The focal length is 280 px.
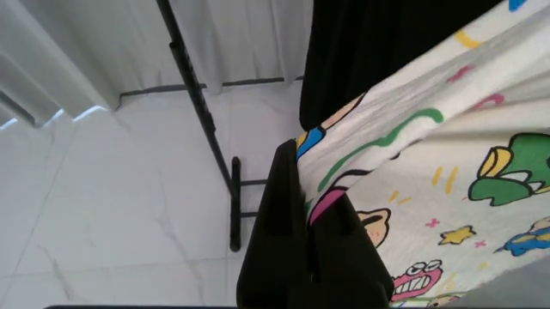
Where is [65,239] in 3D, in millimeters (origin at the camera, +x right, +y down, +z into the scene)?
(-833, 337, 1110)

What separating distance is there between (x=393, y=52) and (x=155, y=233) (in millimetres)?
1041

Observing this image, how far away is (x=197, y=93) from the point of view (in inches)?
25.70

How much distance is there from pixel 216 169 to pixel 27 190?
846 millimetres

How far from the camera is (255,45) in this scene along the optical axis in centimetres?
137.1

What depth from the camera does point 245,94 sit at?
4.947ft

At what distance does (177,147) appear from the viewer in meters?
1.335

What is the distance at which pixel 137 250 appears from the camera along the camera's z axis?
1.080 meters

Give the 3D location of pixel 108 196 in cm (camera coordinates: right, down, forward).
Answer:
(-71.5, 17.9, 120.8)

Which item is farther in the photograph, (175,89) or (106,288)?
(175,89)

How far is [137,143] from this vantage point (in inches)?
53.42

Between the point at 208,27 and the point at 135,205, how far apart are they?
2.816 feet

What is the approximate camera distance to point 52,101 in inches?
53.78

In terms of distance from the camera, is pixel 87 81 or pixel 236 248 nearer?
pixel 236 248

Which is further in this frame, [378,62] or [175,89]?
[175,89]

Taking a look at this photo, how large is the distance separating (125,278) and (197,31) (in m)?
1.068

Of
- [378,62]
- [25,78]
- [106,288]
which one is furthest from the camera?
[25,78]

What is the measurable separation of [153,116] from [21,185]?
646 mm

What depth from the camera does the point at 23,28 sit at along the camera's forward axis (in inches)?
43.10

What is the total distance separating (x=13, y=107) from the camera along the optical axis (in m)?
1.338

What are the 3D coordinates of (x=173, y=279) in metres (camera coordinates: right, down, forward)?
(-0.367, 0.452, 1.019)

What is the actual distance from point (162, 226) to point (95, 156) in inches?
20.70

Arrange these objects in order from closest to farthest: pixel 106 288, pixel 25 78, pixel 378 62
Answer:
pixel 378 62
pixel 106 288
pixel 25 78
